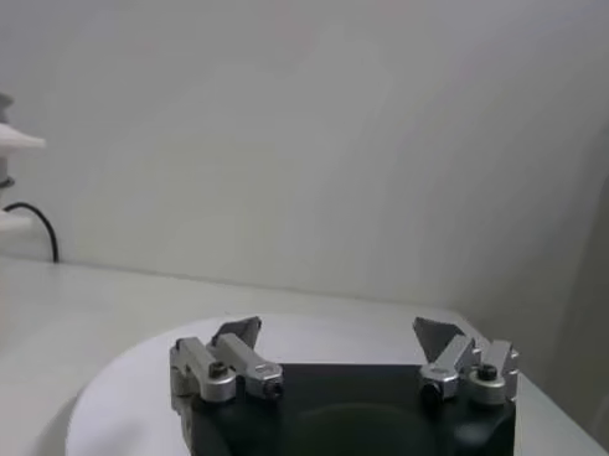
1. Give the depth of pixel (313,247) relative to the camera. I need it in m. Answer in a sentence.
From the viewpoint of this photo, pixel (313,247) is 0.629 m away.
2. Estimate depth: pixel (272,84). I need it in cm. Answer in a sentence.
The depth of pixel (272,84) is 58.5 cm.
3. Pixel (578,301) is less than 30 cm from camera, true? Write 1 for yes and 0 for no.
0
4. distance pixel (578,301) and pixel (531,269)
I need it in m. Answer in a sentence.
A string stretched from pixel (578,301) to pixel (531,269) would measure 0.105 m.
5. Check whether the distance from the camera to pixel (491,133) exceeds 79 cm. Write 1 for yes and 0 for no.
0
